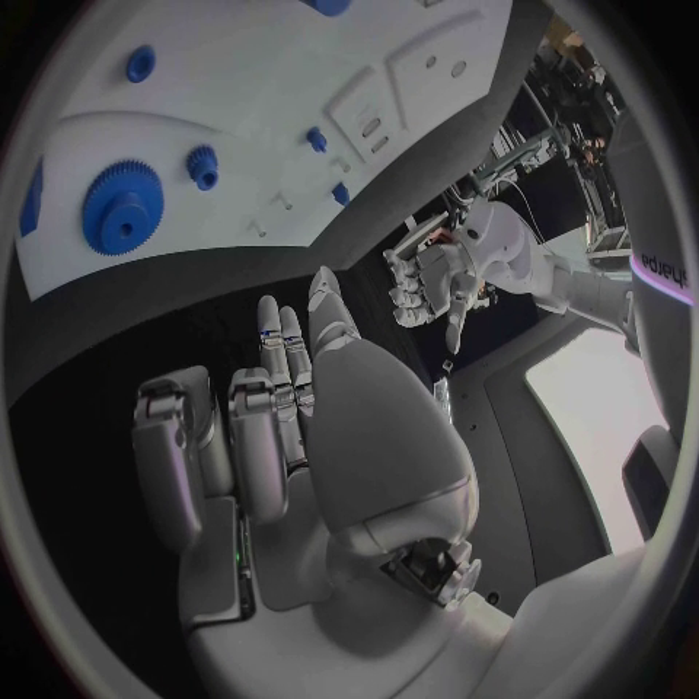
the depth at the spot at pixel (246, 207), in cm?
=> Somewhere near 16.8 centimetres.
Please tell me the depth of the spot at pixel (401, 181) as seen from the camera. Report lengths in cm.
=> Close to 33.7 centimetres.
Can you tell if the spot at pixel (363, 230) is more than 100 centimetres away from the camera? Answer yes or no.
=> No
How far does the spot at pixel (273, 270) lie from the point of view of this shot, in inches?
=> About 13.7 inches.
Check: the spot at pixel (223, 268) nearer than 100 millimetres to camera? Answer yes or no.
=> No
